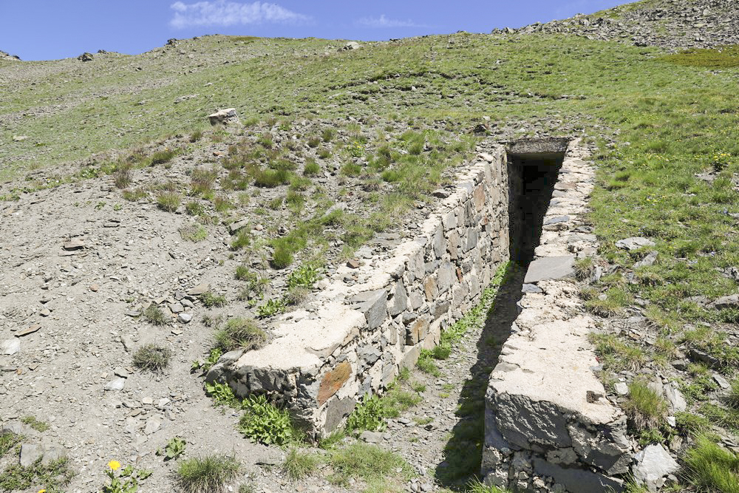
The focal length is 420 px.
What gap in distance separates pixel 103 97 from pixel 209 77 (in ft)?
25.2

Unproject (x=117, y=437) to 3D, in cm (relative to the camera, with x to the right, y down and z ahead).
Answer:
(-348, 264, 575)

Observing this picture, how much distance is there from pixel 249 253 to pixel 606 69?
950 inches

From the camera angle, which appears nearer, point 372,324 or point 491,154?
point 372,324

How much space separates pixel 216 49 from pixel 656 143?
151 ft

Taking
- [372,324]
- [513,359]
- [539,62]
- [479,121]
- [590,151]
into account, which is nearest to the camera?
[513,359]

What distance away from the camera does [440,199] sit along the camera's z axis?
1140cm

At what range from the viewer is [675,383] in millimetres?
5090

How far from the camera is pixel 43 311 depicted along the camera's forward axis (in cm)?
745

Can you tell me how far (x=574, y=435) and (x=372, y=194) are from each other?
8042 millimetres

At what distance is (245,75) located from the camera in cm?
3194

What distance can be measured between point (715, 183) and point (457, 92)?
15.0 m

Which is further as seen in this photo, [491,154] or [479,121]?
[479,121]

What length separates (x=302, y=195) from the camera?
464 inches

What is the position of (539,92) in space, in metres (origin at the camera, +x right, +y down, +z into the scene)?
(8.62, -7.85, 21.20)

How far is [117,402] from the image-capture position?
20.5 feet

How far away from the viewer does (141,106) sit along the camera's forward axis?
2633cm

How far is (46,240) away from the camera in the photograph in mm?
9297

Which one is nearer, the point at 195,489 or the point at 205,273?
the point at 195,489

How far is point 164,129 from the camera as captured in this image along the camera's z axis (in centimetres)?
1992

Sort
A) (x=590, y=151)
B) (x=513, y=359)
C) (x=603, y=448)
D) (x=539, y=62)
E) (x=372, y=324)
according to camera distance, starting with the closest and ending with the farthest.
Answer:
(x=603, y=448) < (x=513, y=359) < (x=372, y=324) < (x=590, y=151) < (x=539, y=62)

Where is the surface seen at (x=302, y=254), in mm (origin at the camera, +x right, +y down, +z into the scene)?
(-1508, 183, 9406)

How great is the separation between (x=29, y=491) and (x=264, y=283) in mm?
4582
